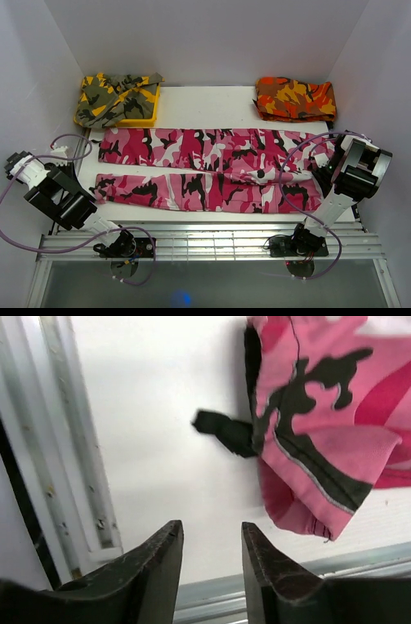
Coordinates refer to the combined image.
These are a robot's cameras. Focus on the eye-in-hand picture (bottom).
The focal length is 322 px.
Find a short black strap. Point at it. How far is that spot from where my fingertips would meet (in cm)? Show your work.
Where the fingertips would meet: pixel (211, 530), depth ≈ 14.9 cm
Short black strap: pixel (220, 430), depth ≈ 20.5 cm
Ahead = object depth - fingertip depth = 20.5 - 14.9 = 5.6 cm
Right of the fingertips ≈ 0.4 cm
Down from the fingertips ≈ -5.7 cm
Total distance = √(ahead² + right² + down²) = √(5.6² + 0.4² + (-5.7)²) = 8.0 cm
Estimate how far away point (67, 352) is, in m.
0.17
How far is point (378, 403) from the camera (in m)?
0.21
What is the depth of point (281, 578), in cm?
8.2
